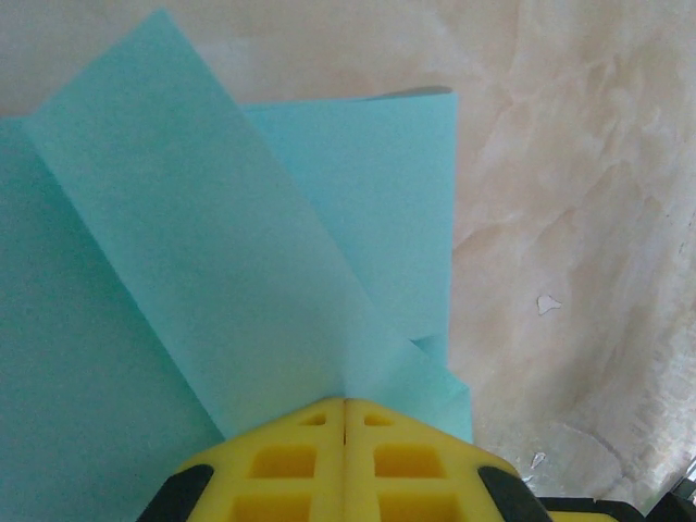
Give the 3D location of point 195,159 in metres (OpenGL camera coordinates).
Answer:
(-0.021, 0.015, -0.061)

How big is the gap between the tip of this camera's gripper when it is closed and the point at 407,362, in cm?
2.0

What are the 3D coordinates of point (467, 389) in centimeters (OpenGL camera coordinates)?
(3.6, -3.6, -12.2)

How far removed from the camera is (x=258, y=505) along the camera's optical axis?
6.0cm

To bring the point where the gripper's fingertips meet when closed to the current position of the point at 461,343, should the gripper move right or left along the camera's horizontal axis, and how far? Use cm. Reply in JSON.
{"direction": "right", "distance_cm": 3.2}

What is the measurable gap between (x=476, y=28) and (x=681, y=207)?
155 millimetres

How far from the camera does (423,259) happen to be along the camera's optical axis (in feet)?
0.315

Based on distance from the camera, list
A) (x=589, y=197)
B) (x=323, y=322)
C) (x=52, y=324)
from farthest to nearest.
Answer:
(x=589, y=197) → (x=323, y=322) → (x=52, y=324)

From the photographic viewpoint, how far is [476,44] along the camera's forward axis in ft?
0.291

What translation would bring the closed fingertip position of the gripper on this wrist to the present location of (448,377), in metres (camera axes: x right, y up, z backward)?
(0.028, 0.004, -0.021)

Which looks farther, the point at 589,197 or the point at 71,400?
the point at 589,197

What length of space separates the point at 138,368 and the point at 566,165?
11.9 cm

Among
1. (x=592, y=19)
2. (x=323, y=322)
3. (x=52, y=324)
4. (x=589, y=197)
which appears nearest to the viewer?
(x=52, y=324)

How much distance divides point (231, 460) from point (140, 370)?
0.020m

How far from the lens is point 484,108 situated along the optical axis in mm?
95

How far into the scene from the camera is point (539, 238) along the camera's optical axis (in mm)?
124

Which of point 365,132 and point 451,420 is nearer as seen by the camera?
point 365,132

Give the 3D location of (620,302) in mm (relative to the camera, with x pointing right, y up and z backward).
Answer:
(114, -16, -173)

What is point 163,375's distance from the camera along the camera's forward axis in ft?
0.226

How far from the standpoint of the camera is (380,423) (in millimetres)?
81

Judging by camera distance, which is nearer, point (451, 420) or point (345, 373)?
point (345, 373)

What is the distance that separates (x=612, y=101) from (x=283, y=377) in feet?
0.409

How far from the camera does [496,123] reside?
0.325 feet

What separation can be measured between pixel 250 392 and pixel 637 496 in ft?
1.068

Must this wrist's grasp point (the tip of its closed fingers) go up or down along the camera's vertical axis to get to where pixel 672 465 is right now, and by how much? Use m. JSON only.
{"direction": "down", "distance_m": 0.118}

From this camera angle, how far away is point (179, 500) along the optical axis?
0.184 feet

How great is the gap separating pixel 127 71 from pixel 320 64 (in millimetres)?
30
